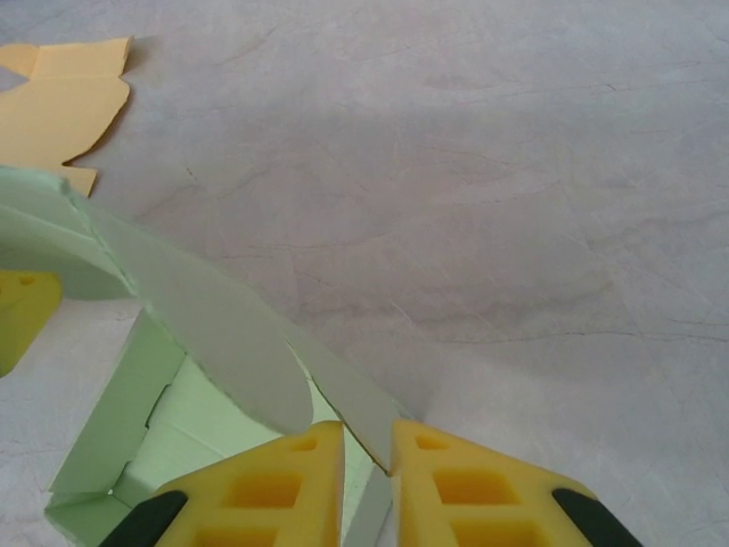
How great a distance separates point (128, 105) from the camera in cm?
39.1

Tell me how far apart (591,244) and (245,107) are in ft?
0.843

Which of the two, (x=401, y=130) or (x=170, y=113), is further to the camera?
(x=170, y=113)

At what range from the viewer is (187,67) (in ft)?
1.253

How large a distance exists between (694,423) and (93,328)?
335mm

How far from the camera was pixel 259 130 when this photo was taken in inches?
12.58

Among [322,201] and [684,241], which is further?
[322,201]

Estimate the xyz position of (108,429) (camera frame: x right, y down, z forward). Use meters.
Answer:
(-0.137, 0.084, 0.242)

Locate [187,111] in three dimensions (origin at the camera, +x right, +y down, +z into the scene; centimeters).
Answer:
(-13.8, -13.2, 35.8)

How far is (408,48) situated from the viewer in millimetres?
300

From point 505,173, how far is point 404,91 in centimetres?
9.3

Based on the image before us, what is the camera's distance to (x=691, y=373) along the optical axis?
177mm

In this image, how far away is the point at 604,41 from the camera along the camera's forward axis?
0.821 feet

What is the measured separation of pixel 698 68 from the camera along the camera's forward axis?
0.737 feet

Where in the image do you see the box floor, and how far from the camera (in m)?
(195, 416), 0.243 m

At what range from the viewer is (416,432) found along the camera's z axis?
8.3 cm

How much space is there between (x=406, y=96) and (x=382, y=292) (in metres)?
0.133

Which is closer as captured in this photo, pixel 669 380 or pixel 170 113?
pixel 669 380
